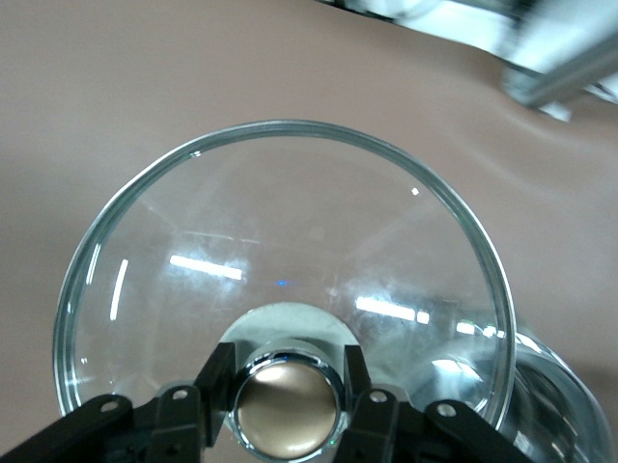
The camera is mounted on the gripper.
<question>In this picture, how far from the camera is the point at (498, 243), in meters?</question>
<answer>0.48</answer>
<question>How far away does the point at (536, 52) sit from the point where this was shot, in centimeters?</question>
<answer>44</answer>
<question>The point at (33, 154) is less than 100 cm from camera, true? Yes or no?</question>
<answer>Yes</answer>
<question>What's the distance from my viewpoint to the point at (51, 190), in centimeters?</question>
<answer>45</answer>
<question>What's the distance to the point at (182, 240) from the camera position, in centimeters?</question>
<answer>23</answer>
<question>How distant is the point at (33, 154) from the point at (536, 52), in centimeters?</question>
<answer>61</answer>
